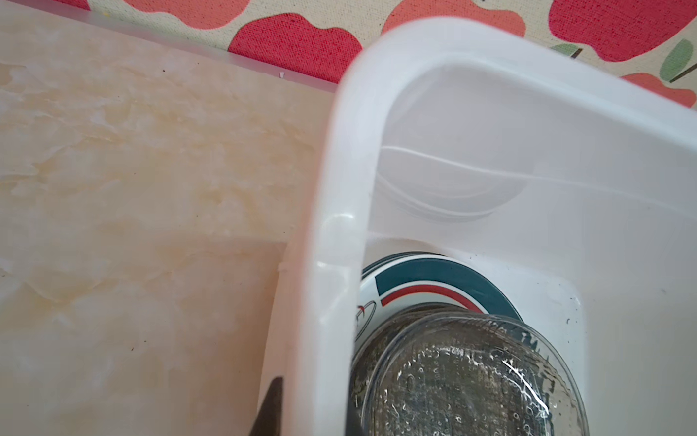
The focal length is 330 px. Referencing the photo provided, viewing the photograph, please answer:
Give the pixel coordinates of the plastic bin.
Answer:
[331, 248]

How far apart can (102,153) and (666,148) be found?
0.346 meters

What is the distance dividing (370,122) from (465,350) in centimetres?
18.4

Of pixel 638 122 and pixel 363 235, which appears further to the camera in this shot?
pixel 638 122

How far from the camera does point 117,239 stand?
0.233 m

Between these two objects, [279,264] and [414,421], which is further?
[279,264]

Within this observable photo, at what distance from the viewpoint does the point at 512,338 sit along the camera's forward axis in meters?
0.233

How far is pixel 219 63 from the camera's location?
34.8cm

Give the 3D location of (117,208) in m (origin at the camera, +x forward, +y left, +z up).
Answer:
(0.241, 0.184, 0.007)

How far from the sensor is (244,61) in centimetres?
38.6

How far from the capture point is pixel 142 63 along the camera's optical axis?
11.98 inches

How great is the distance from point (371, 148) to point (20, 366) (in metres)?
0.252

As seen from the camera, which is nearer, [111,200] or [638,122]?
[638,122]

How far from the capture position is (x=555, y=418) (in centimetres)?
23.0

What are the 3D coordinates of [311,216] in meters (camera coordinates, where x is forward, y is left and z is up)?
(0.065, 0.008, 0.000)

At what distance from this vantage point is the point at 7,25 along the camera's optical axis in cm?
25.8

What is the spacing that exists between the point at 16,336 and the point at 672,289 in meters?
0.433

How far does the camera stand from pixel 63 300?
20.2 centimetres
